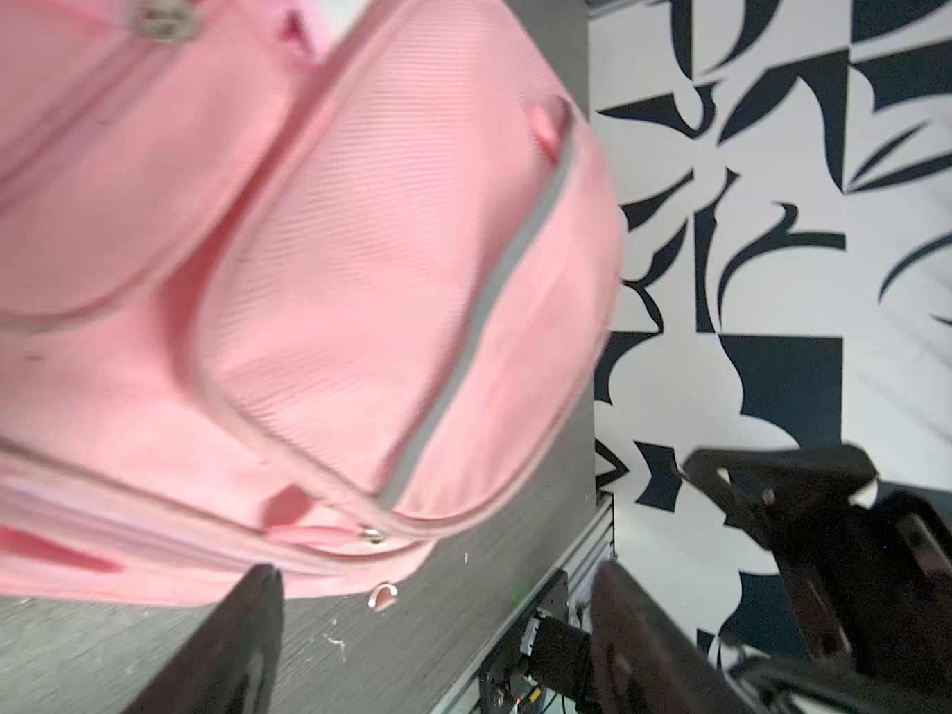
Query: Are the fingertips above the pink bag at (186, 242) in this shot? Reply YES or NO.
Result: NO
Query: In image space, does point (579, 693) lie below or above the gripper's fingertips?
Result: below
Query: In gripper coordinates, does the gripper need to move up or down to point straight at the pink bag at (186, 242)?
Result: up
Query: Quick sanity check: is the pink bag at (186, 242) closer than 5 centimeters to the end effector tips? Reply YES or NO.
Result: NO
